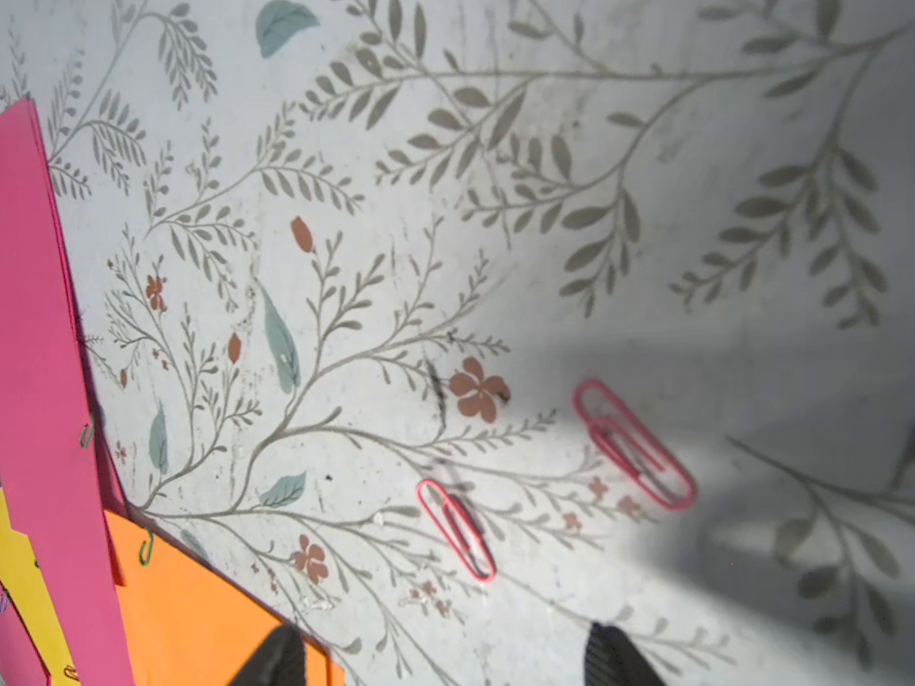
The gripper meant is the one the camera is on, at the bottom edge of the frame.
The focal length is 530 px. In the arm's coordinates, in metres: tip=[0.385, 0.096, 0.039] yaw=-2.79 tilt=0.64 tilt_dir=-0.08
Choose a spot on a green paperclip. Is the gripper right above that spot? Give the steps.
Green paperclip: pixel (145, 549)
Spot straight below the gripper: (534, 567)
Offset right in the image: about -0.187 m
Offset up in the image: about -0.060 m (measured parallel to the ground, though from here the point appears above the landing spot)
Image right, in the arm's axes = (cos(yaw), sin(yaw)) = (cos(-2.79), sin(-2.79)) = (-0.939, -0.344)
Image up, in the arm's axes = (-sin(yaw), cos(yaw)) = (0.344, -0.939)
Move = offset right * image right + offset up * image up = -0.187 * (-0.939, -0.344) + (-0.060) * (0.344, -0.939) = (0.155, 0.121) m
Target = tip + move = (0.385, 0.096) + (0.155, 0.121) = (0.540, 0.217) m
Length of the move = sqrt(0.155^2 + 0.121^2) = 0.197 m
Lined up (within 0.02 m)? 0.197 >= 0.02, so no
